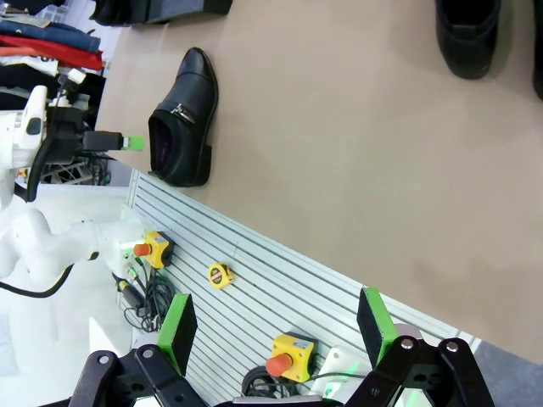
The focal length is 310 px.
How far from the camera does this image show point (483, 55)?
238 millimetres

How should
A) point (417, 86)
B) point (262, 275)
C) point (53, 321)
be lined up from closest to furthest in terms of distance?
point (417, 86)
point (262, 275)
point (53, 321)

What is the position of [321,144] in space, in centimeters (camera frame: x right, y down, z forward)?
(6.9, -8.9, 41.7)

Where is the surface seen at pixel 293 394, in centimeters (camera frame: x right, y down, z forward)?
(4.8, 40.9, 59.1)

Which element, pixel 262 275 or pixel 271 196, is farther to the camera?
pixel 262 275

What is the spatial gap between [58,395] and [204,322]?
2.152 meters

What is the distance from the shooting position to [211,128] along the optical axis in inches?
21.35

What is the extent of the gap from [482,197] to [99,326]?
3.952ft

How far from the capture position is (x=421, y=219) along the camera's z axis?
0.339m

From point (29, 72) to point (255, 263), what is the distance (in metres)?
1.564

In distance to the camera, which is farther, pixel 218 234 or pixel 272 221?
pixel 218 234

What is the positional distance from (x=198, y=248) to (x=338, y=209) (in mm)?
473

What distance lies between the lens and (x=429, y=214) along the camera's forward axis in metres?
0.333

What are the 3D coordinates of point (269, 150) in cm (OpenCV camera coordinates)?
(-0.3, -8.9, 46.8)

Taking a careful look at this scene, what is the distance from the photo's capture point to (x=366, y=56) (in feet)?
1.218

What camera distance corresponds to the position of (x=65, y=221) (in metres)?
1.690

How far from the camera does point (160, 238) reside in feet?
2.695

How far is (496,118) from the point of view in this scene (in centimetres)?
27.8

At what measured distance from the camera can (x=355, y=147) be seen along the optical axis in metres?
0.387

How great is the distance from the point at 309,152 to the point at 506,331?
359mm

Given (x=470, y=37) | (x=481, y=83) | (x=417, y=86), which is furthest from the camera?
(x=417, y=86)

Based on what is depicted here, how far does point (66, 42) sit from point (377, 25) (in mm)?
1655

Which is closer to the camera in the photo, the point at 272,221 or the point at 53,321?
the point at 272,221
